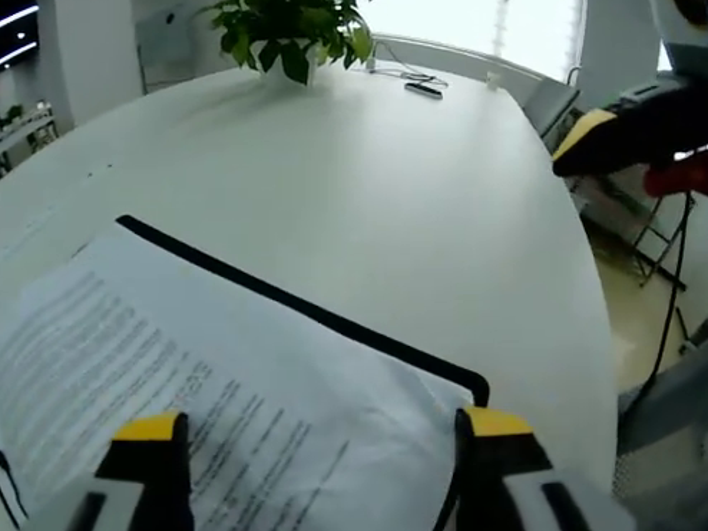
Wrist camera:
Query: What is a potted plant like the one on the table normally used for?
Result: It is normally used to decorate a room.
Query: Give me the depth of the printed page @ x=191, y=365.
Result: ~126 millimeters.
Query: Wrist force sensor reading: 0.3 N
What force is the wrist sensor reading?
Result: The wrist force sensor reads 0.3 N.
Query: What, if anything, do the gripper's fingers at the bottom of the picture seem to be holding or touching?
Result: The fingers are over the printed paper and its black-edged holder, and the right one looks to be at the black edge, but it isn't clear whether they are gripping anything.
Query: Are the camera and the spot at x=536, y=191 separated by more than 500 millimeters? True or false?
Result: False.
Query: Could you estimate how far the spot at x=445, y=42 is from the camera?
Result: ~1628 millimeters.
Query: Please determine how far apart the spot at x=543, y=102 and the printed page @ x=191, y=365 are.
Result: ~1016 millimeters.
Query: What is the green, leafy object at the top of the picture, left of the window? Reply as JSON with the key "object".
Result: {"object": "potted plant"}
